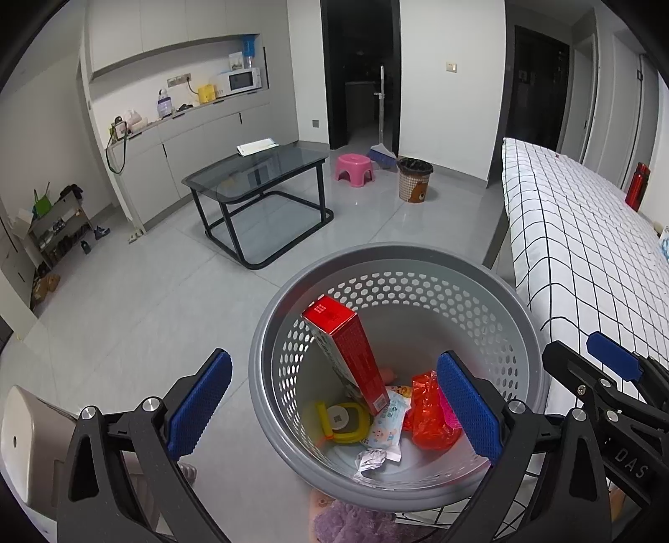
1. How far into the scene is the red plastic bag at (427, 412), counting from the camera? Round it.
The depth is 25 centimetres.
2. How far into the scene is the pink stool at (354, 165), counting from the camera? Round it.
The depth is 184 centimetres.
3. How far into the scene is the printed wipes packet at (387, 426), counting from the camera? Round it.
The depth is 34 centimetres.
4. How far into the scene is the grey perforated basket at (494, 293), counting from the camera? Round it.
The depth is 24 centimetres.
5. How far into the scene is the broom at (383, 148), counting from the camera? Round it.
The depth is 207 centimetres.
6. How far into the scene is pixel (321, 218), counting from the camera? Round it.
The depth is 163 centimetres.
